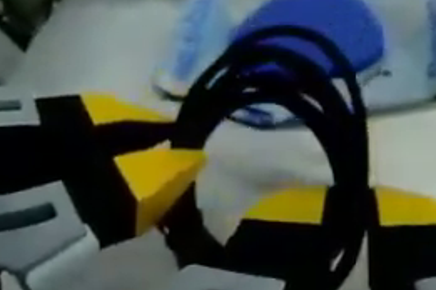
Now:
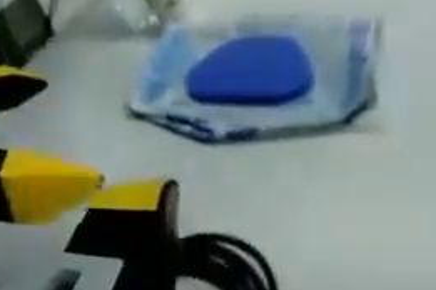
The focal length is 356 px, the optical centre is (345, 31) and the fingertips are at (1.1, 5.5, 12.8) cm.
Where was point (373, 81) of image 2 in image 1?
out of view
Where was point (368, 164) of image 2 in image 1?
out of view
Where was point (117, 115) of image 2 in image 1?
[149, 97]
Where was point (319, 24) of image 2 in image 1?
out of view
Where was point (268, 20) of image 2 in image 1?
out of view
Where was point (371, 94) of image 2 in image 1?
out of view
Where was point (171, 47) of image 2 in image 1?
[201, 9]
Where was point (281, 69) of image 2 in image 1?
[345, 34]
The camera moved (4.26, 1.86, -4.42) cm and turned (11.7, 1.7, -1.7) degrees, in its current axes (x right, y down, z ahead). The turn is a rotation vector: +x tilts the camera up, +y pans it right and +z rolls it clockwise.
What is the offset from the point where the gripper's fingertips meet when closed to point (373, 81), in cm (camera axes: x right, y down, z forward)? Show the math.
Match in image 1: out of view, so can't triangulate
Estimated depth ≈ 22.5 cm
Right of the camera = (x − centre x) × depth / focal length = (373 − 345) × 22.5 / 356 = 1.8 cm
Down from the camera = (y − centre y) × depth / focal length = (81 − 31) × 22.5 / 356 = 3.2 cm
From the fingertips = (right, down, depth) − fingertips = (1.8, 3.2, 22.5) − (1.1, 5.5, 12.8) = (0.7, -2.3, 9.7) cm
Between the fingers? no
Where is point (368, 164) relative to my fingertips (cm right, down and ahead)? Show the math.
Match in image 1: out of view, so can't triangulate
Estimated depth ≈ 20.6 cm
Right of the camera ≈ 1.4 cm
Down from the camera ≈ 8.1 cm
From the fingertips = (right, down, depth) − fingertips = (1.4, 8.1, 20.6) − (1.1, 5.5, 12.8) = (0.3, 2.6, 7.8) cm
Between the fingers? no
